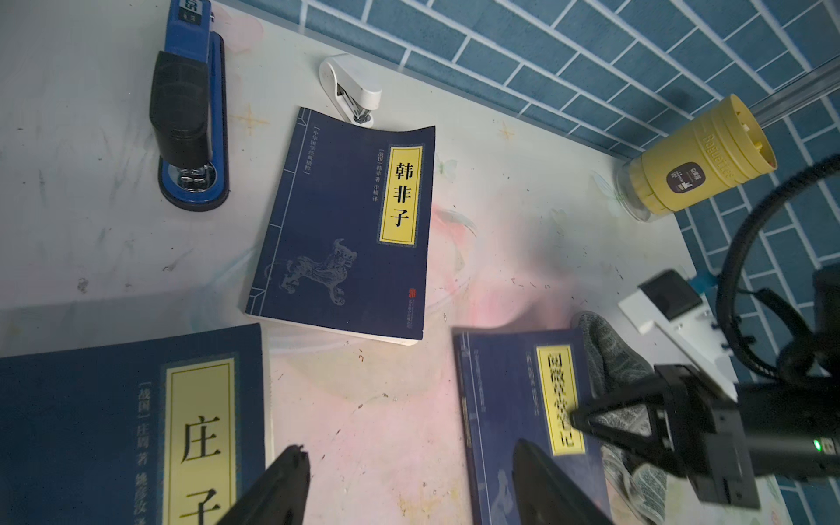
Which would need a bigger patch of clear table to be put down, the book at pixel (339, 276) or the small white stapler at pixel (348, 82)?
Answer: The book.
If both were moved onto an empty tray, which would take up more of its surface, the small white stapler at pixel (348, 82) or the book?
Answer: The book.
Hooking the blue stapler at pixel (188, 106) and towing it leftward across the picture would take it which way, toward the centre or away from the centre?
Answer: Away from the centre.
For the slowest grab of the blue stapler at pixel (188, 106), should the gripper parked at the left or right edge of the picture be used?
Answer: Right.
